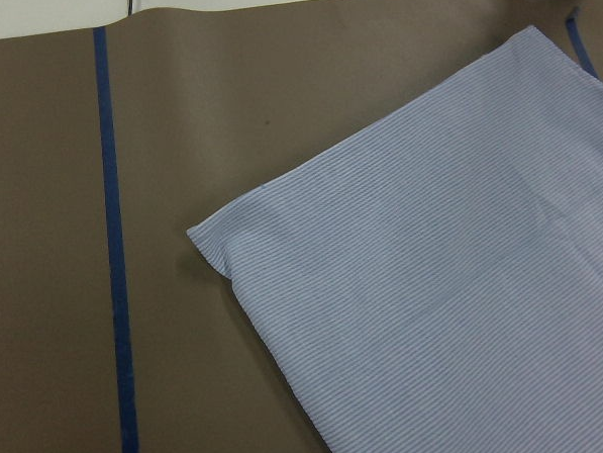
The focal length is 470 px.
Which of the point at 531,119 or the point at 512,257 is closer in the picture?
the point at 512,257

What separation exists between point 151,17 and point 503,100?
0.298 metres

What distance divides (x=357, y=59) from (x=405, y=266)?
0.588 feet

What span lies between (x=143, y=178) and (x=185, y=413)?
16.4 cm

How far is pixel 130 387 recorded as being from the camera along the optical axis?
11.37 inches

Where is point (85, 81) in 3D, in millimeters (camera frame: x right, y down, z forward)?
(-169, -113, 368)

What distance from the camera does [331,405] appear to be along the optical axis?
0.946ft

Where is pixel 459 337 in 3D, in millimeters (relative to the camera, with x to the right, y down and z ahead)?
(103, 73, 307)

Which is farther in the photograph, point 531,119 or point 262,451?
point 531,119

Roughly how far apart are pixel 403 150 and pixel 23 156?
28.0 centimetres

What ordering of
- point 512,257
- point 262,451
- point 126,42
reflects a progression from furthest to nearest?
1. point 126,42
2. point 512,257
3. point 262,451

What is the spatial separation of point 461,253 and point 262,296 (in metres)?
0.142

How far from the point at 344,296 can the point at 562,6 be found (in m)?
0.332

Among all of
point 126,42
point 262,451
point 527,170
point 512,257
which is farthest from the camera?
point 126,42

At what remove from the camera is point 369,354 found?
0.992ft

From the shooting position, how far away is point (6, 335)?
29.7cm

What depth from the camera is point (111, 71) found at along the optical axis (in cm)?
37.3

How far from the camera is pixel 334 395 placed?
29.1 centimetres

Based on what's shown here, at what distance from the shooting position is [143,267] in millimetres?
317

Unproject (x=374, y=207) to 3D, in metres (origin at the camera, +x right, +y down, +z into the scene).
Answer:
(0.053, -0.014, 0.340)

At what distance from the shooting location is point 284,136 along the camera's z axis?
1.178 ft

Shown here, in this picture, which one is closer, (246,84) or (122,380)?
(122,380)

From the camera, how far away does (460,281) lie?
321mm
